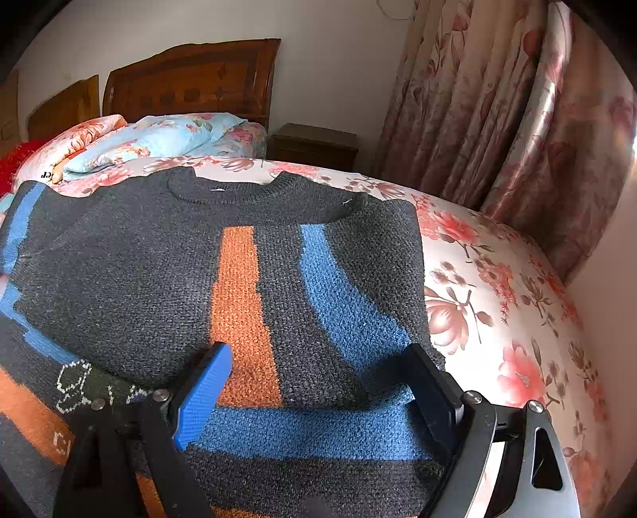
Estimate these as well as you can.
1. What's the z-distance of the point at x=155, y=285 from the camera? Use a full sentence.
From the lens, the point at x=155, y=285 is about 136 mm away.
2. Depth of the point at x=424, y=169 minus depth of the point at x=311, y=243? Use a full sentence.
Compared with the point at x=311, y=243, the point at x=424, y=169 is farther from the lens by 519 mm.
3. Depth of the point at x=325, y=181 from the viewer? Use a full sentence.
The estimated depth of the point at x=325, y=181 from the camera is 305 mm.
4. How far away does the point at x=499, y=118 sit from the point where this was shot? Use a full sentence.
The image puts the point at x=499, y=118 at a depth of 288 mm.
5. Find the distance between the point at x=414, y=350 and the camera. Use a full sentence.
The distance from the camera to the point at x=414, y=350 is 105 mm.
6. Checking: how far is the point at x=155, y=285 from the point at x=325, y=181? Use a full sentence.
The real-world distance between the point at x=155, y=285 and the point at x=325, y=181 is approximately 244 mm.
